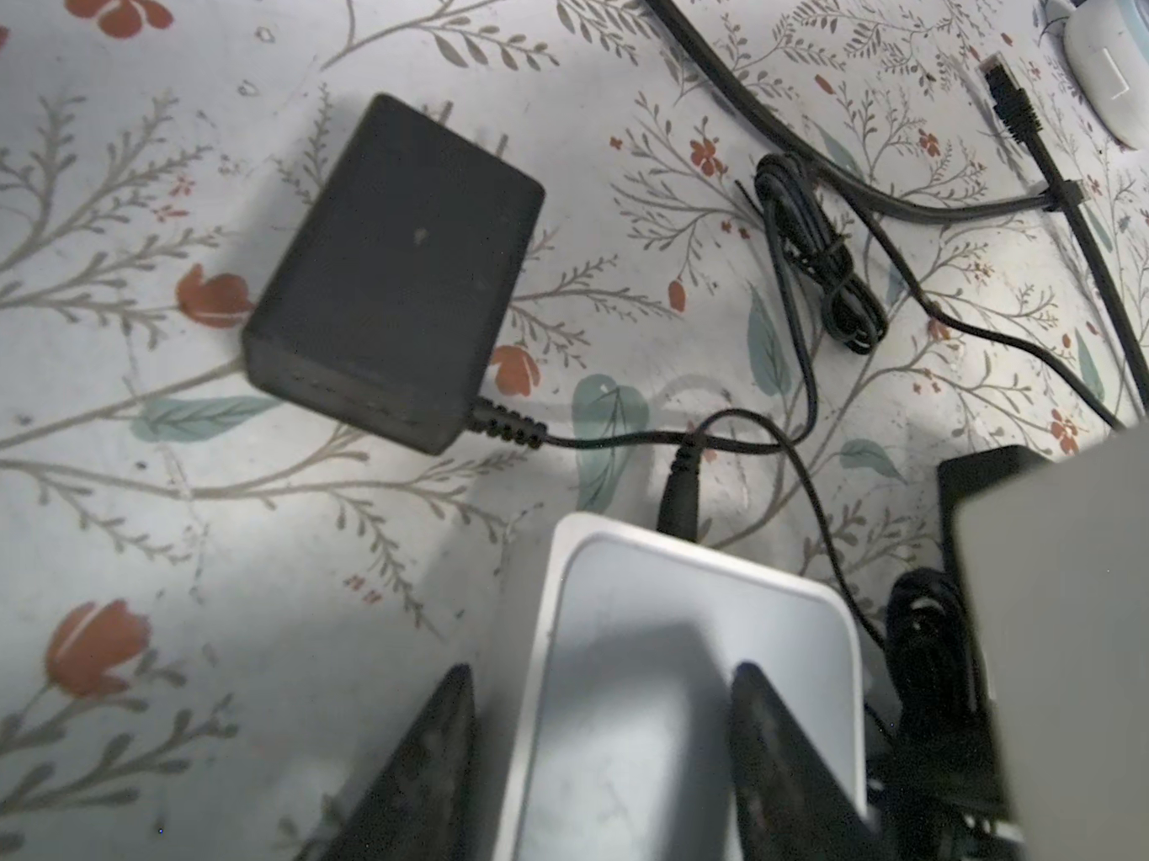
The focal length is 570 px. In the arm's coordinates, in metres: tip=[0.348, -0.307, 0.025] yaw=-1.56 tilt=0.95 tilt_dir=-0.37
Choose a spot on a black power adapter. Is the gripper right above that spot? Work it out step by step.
Black power adapter: at (398, 273)
Going straight down, the gripper lands at: (596, 704)
Error right in the image ~ -0.040 m
Error up in the image ~ 0.060 m
Image right, in the arm's axes = (cos(yaw), sin(yaw)) = (cos(-1.56), sin(-1.56)) = (0.011, -1.000)
Image up, in the arm's axes = (-sin(yaw), cos(yaw)) = (1.000, 0.011)
Move = error right * image right + error up * image up = -0.040 * (0.011, -1.000) + 0.060 * (1.000, 0.011) = (0.060, 0.041) m
New position = tip + move = (0.348, -0.307) + (0.060, 0.041) = (0.408, -0.266) m
Length of the move = sqrt(0.060**2 + 0.041**2) = 0.073 m
Lined up (within 0.02 m)? 0.073 >= 0.02, so no
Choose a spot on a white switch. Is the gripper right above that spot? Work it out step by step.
White switch: at (667, 587)
Going straight down, the gripper lands at: (596, 704)
Error right in the image ~ 0.009 m
Error up in the image ~ 0.017 m
Image right, in the arm's axes = (cos(yaw), sin(yaw)) = (cos(-1.56), sin(-1.56)) = (0.011, -1.000)
Image up, in the arm's axes = (-sin(yaw), cos(yaw)) = (1.000, 0.011)
Move = error right * image right + error up * image up = 0.009 * (0.011, -1.000) + 0.017 * (1.000, 0.011) = (0.017, -0.009) m
New position = tip + move = (0.348, -0.307) + (0.017, -0.009) = (0.365, -0.316) m
Length of the move = sqrt(0.017**2 + (-0.009)**2) = 0.019 m
Lined up (within 0.02 m)? 0.019 < 0.02, so yes
